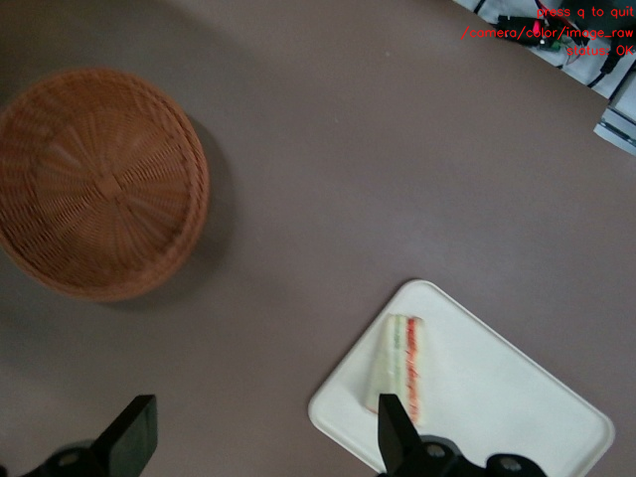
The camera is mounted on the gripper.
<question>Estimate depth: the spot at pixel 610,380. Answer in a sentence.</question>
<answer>The depth is 53.9 centimeters.</answer>
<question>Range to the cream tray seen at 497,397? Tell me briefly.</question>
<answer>54.5 centimeters.</answer>
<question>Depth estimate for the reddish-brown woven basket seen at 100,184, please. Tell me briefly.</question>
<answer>52.1 centimeters or so.</answer>
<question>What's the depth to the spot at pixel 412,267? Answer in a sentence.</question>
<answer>The depth is 53.7 centimeters.</answer>
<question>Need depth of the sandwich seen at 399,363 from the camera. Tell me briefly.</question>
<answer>Depth: 54.3 centimeters.</answer>
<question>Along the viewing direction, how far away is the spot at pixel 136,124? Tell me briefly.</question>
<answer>Approximately 51.5 centimeters.</answer>
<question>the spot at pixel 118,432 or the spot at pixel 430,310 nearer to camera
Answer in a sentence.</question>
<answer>The nearer one is the spot at pixel 118,432.</answer>
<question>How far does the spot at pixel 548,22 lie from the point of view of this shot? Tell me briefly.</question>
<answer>50.5 centimeters or so.</answer>
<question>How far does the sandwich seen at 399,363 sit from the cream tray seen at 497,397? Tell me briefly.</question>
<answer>roughly 14.8 centimeters</answer>
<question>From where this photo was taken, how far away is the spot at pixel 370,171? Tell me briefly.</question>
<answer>About 52.9 centimeters from the camera.</answer>
